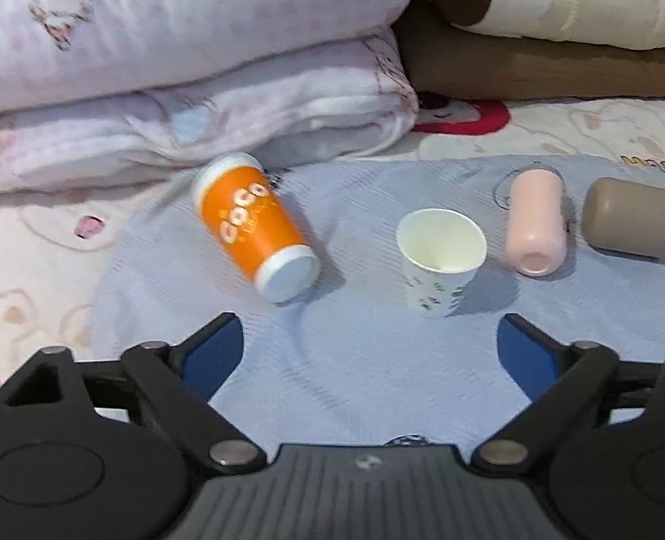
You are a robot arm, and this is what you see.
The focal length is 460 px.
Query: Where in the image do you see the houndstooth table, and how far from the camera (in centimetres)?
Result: I can't tell, because I don't see any houndstooth table.
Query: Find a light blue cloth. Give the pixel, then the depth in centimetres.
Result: column 360, row 373, 37.7 centimetres
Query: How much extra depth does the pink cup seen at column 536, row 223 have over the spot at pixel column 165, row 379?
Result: by 30.6 centimetres
